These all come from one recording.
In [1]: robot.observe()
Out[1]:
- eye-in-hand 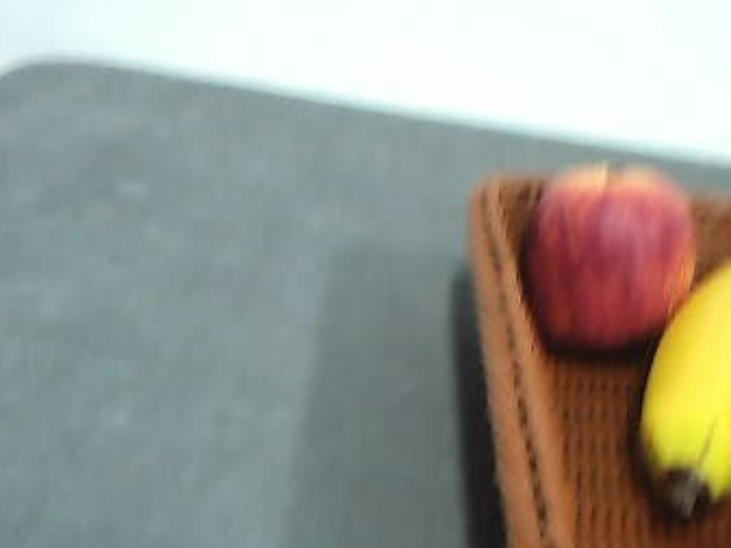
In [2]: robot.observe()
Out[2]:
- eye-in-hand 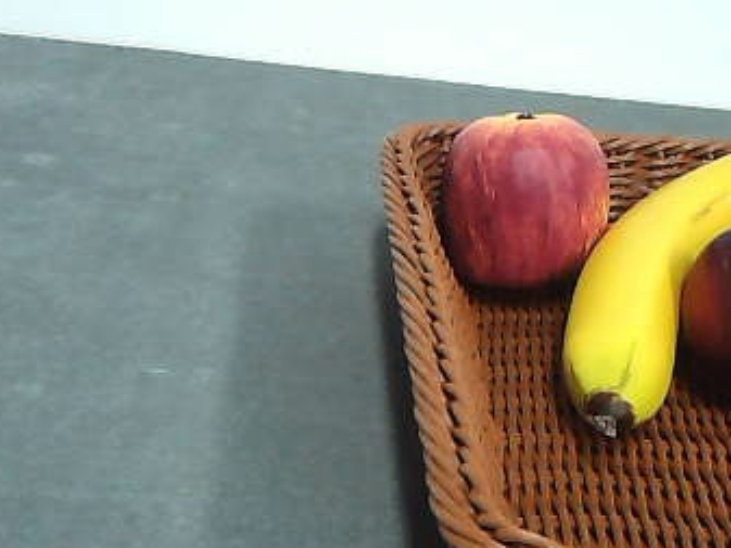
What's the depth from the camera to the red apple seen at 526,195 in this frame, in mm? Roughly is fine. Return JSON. {"answer_mm": 378}
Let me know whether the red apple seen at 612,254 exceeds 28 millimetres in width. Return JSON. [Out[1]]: {"answer": true}
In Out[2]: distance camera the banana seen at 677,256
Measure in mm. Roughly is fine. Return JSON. {"answer_mm": 372}
